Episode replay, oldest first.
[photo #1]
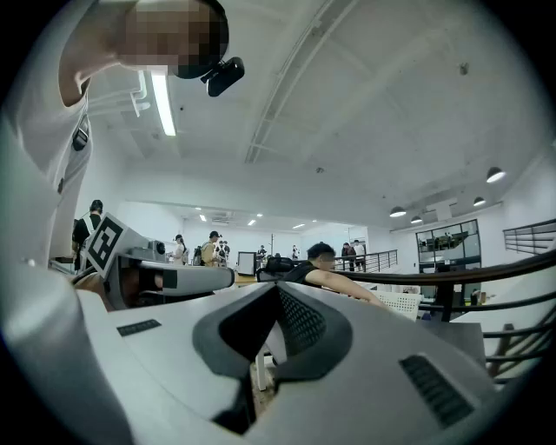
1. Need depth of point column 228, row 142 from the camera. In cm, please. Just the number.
240
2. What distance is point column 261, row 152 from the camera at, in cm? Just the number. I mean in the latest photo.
284
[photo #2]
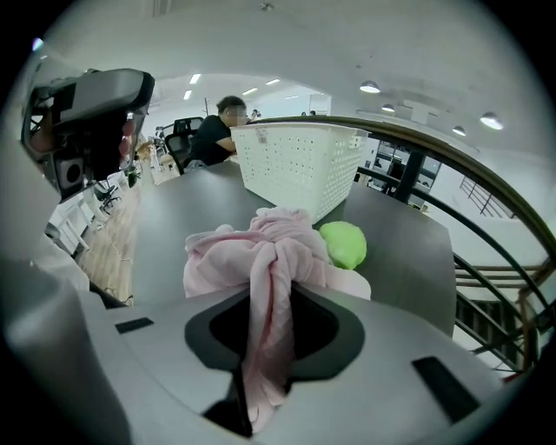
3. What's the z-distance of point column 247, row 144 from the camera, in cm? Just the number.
32
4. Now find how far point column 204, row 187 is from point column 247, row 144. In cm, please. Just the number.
30
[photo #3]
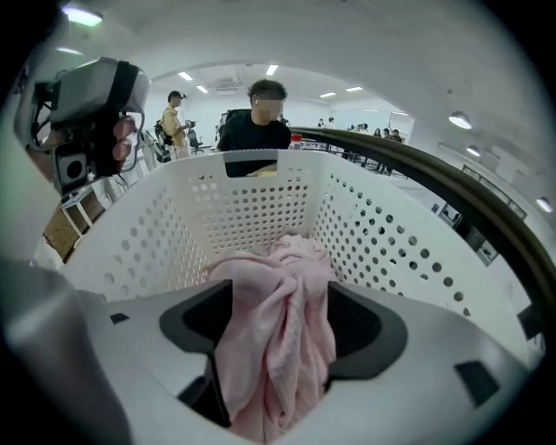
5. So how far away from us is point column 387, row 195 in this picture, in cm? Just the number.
11
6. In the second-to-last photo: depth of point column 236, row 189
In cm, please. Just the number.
46
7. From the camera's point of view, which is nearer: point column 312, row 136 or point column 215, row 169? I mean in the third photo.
point column 215, row 169
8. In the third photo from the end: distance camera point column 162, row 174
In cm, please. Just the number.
226
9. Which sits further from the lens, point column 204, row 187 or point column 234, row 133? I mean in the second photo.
point column 204, row 187
